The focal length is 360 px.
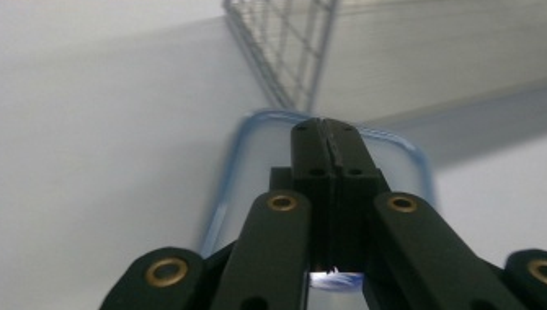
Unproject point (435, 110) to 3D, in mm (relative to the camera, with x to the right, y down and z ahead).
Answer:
(116, -32, 247)

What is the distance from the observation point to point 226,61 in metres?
0.267

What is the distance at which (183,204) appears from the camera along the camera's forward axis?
0.189 m

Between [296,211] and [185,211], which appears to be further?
[185,211]

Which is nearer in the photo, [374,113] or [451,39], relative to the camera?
[374,113]

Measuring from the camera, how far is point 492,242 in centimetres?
19.1

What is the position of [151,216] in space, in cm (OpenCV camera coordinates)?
(-6.2, 3.1, 18.3)

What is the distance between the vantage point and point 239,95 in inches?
9.67

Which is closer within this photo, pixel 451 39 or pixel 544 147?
pixel 544 147

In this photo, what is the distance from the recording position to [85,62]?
248 mm

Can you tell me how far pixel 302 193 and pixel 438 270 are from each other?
38 mm

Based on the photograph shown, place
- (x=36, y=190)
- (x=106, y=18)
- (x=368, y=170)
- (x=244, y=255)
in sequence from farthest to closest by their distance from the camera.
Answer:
(x=106, y=18) → (x=36, y=190) → (x=368, y=170) → (x=244, y=255)

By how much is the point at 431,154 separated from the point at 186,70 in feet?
0.584

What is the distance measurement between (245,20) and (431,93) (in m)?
0.161

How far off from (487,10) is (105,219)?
38.8 centimetres

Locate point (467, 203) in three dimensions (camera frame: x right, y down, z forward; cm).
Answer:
(11.8, 2.9, 20.6)

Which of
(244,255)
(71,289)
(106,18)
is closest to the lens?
(244,255)

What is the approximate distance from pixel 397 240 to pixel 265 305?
0.028 meters

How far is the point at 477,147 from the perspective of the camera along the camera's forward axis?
0.238 metres

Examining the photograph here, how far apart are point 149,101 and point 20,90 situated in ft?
0.247

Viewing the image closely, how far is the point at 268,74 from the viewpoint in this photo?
10.16 inches

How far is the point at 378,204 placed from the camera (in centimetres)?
7.7

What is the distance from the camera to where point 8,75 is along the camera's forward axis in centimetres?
23.2
